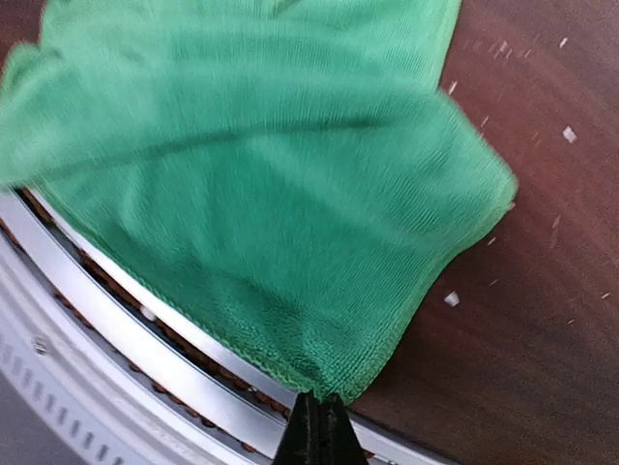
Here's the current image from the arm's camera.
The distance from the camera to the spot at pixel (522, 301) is 5.3 inches.
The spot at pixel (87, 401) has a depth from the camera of 5.2 inches.
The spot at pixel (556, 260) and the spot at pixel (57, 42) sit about 12.9 inches from each other.
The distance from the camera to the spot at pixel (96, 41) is 5.8 inches.
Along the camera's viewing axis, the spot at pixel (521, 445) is 5.1 inches out.
